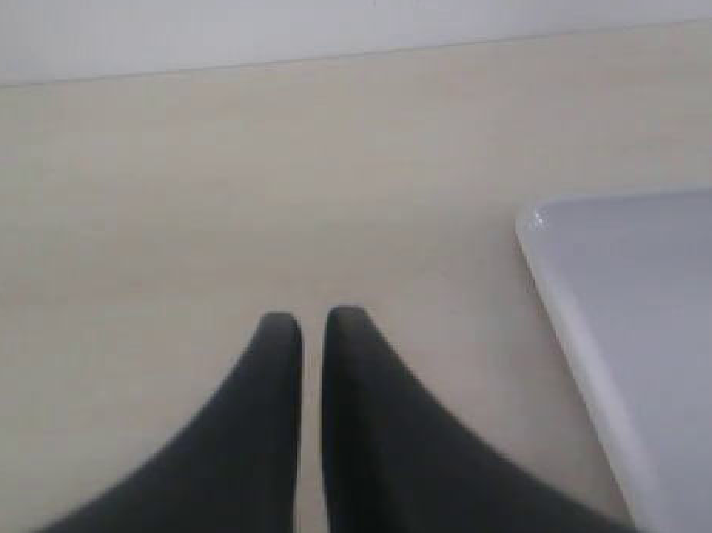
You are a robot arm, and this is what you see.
**Is the point at (580, 308) in excess of 600 millimetres from the lens?
[A] No
[B] Yes**
A

**Would you say the point at (304, 51) is behind the point at (73, 438), depth-wise, from the camera's view?
[A] Yes
[B] No**
A

**Estimate how far from the lens the point at (258, 287) is.
[A] 258 millimetres
[B] 414 millimetres**
B

